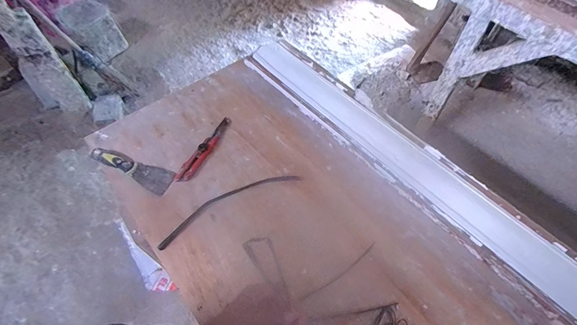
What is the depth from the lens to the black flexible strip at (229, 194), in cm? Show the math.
Opposite edges: (157, 248), (298, 176)
True span parallel to the image plane ≈ 32.5 cm
Span in pixels = √((298 - 157)² + (248 - 176)²) = 158 px
Focal length ≈ 310 px
Distance from the camera = focal length × true span / span in pixels = 310 × 32.5 / 158 = 63.8 cm
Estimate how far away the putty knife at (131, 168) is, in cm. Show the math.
Opposite edges: (90, 155), (170, 185)
True span parallel to the image plane ≈ 18.4 cm
Span in pixels = √((170 - 90)² + (185 - 155)²) = 85 px
Distance from the camera = focal length × true span / span in pixels = 310 × 18.4 / 85 = 67.1 cm
